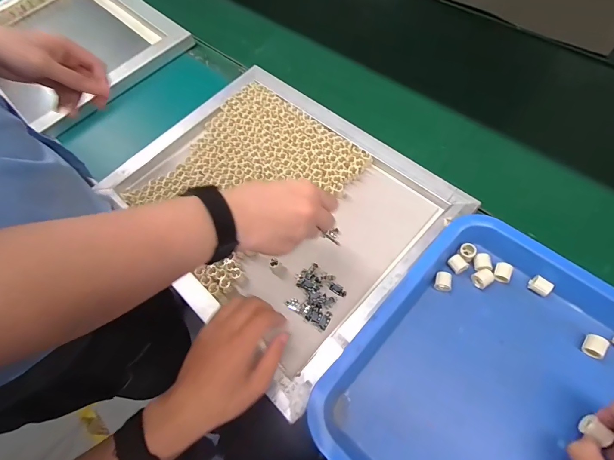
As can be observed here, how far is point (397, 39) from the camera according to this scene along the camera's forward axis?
3.794 ft

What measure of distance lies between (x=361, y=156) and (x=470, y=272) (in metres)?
0.225

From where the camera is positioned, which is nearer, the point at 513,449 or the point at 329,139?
the point at 513,449

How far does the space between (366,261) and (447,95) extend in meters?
0.876

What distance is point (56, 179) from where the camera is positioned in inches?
13.84

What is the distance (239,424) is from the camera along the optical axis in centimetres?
55.5

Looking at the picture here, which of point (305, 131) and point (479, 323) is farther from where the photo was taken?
point (305, 131)

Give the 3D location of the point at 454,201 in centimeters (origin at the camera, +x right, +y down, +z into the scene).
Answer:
(20.2, -3.9, 47.1)

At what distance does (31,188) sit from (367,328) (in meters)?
0.367

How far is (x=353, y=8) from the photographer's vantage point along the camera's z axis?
4.164 ft

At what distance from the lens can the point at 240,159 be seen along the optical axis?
0.546 meters

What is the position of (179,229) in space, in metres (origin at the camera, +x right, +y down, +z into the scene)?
(-0.097, 0.000, 0.259)

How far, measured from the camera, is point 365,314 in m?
0.418

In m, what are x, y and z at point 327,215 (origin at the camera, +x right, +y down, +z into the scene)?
(0.022, -0.016, 0.363)

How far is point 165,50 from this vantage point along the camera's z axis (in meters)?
0.695

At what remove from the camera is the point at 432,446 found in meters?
0.387

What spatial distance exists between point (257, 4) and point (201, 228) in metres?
1.374

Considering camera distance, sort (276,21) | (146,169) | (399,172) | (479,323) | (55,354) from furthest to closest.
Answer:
1. (276,21)
2. (146,169)
3. (399,172)
4. (479,323)
5. (55,354)

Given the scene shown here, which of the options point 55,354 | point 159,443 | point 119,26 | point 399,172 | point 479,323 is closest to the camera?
point 159,443

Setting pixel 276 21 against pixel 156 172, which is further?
pixel 276 21

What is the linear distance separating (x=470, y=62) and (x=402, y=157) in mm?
746

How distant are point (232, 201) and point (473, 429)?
364 mm

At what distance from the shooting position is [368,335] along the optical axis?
390 millimetres
